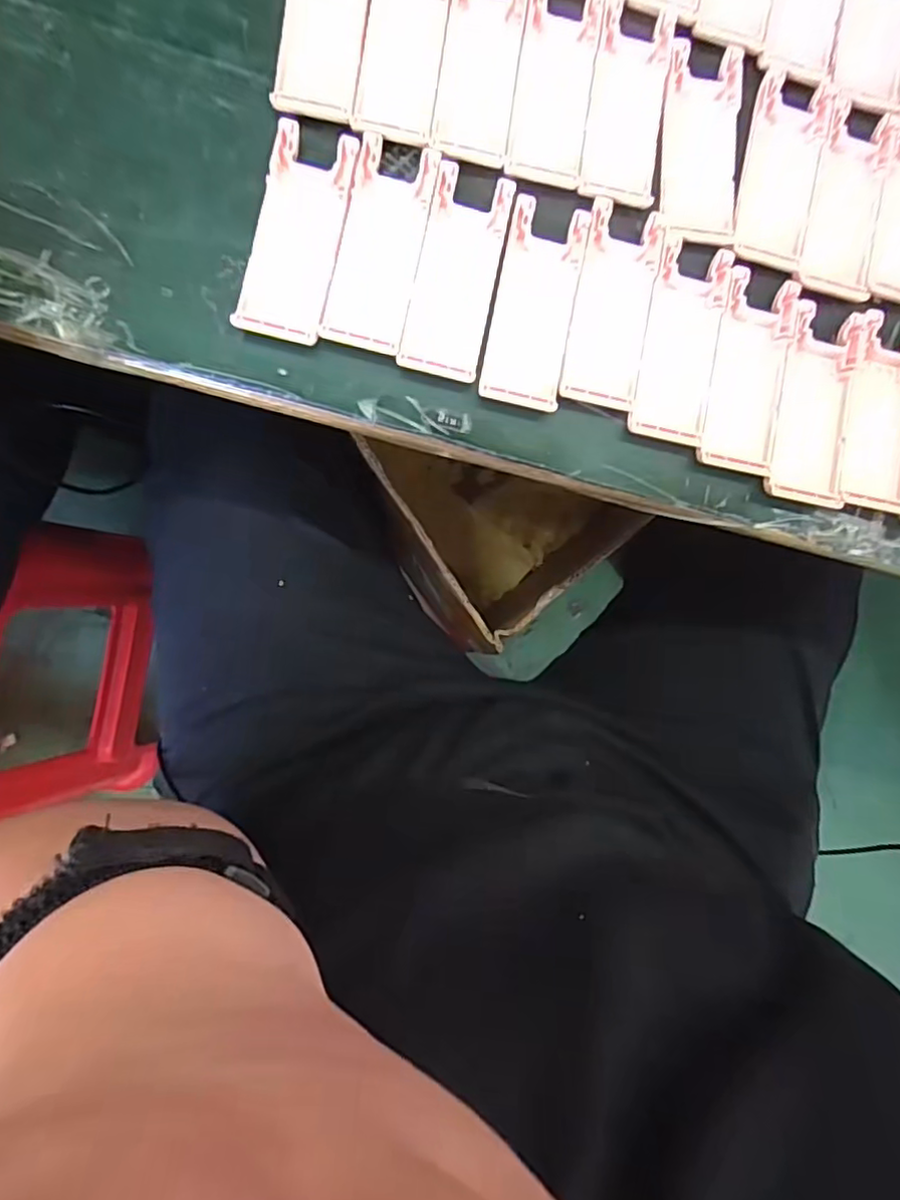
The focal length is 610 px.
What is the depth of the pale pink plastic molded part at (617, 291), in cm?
31.2
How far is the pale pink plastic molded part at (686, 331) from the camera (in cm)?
31.5
